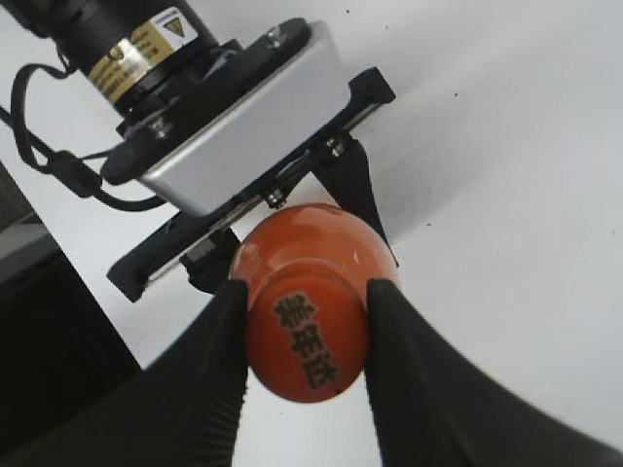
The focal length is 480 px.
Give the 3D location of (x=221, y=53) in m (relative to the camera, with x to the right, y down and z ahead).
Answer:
(-0.036, -0.063, 0.187)

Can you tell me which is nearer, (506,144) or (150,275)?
(150,275)

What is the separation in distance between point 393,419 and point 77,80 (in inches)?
13.24

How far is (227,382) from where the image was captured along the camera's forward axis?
90 mm

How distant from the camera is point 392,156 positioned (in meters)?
0.345

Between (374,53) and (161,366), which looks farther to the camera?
(374,53)

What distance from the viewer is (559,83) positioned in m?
0.340

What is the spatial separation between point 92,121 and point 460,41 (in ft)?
0.873

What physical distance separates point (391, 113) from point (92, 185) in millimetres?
204

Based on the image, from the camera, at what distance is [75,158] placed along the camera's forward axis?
0.237 meters

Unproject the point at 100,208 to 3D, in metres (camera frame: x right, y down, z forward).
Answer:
(-0.154, -0.005, 0.348)

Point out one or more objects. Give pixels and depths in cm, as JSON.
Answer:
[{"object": "cap", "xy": [307, 336], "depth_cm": 10.3}]

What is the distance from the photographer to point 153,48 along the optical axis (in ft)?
0.611

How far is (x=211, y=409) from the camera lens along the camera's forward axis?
7.6 centimetres

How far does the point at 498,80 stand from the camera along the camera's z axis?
0.340m

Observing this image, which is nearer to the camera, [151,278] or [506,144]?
[151,278]

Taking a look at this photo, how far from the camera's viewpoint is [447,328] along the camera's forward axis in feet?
1.165

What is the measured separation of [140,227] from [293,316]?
27.5cm
